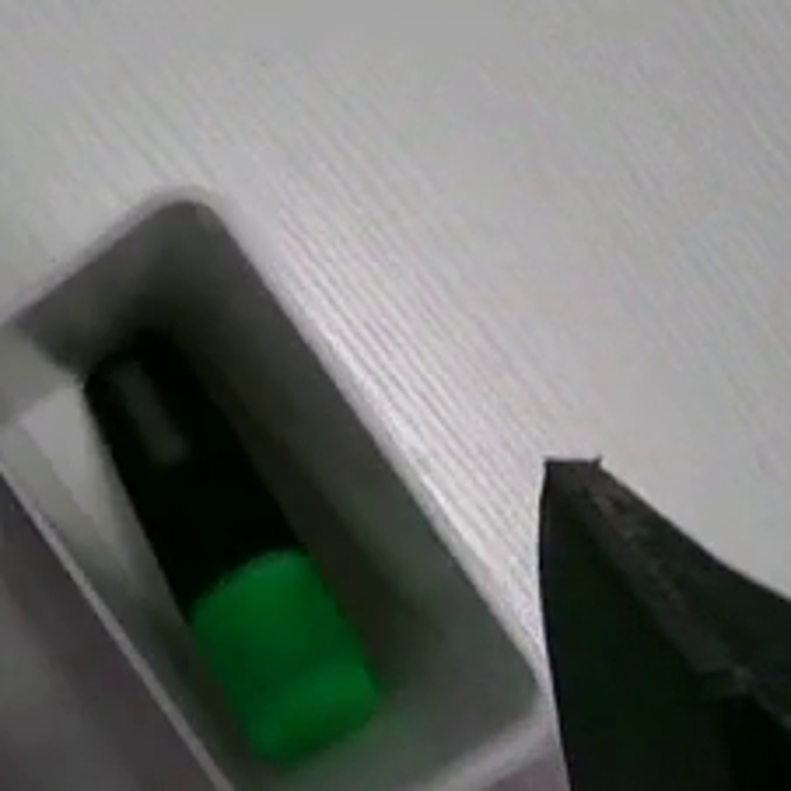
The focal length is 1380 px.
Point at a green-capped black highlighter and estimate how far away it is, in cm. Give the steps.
Location: (278, 642)
Edges: (165, 577), (282, 515)
Apparent span = √((282 − 165)² + (577 − 515)²) = 132 px
Physical span ≈ 2.6 cm
Distance = focal length × physical span ÷ apparent span = 1380 × 2.6 ÷ 132 = 27.2 cm
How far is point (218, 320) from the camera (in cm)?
24.7
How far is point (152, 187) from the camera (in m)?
0.34
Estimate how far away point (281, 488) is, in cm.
28.0
